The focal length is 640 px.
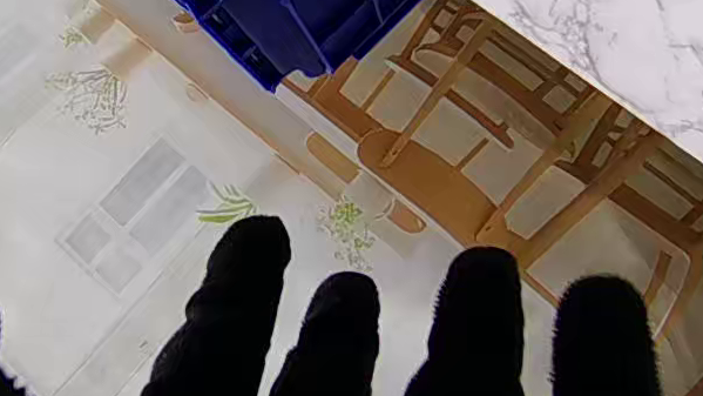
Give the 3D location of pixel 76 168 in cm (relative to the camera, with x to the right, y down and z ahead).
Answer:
(-28.3, -3.0, 62.9)

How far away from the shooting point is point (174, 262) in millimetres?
619

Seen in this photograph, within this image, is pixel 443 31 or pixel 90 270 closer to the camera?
pixel 90 270

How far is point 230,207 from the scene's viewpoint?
2.079ft

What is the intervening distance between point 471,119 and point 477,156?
0.130 feet

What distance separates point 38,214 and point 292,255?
263 mm

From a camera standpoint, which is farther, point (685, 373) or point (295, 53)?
point (685, 373)

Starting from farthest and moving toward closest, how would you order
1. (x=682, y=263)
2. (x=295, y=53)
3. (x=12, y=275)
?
(x=682, y=263) → (x=12, y=275) → (x=295, y=53)

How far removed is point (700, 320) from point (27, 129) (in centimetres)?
69.1

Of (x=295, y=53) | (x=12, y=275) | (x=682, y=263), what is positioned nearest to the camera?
(x=295, y=53)

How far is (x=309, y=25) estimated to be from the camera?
0.24 meters

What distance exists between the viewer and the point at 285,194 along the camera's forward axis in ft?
2.10

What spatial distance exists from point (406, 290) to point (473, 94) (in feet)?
0.70

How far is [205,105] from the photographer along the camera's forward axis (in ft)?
2.15

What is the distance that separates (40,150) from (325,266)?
1.042 feet

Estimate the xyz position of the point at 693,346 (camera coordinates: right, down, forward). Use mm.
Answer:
(318, 138, 661)

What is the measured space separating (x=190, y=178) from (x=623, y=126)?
0.43 meters

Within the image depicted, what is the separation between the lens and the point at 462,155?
2.205ft

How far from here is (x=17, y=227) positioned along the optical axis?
614 mm

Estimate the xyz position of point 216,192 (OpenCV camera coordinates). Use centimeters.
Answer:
(-13.7, -0.6, 63.5)

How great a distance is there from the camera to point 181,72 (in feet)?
2.18

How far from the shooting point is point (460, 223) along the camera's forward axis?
25.78 inches

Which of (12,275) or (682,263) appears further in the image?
(682,263)
